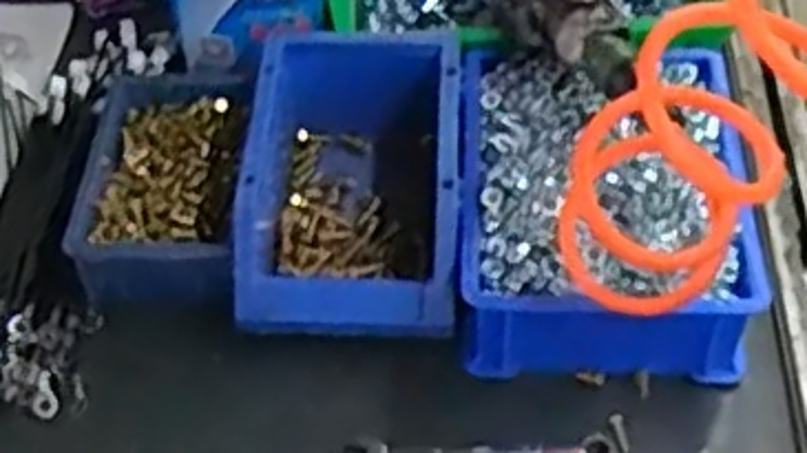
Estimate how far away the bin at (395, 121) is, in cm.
69.4
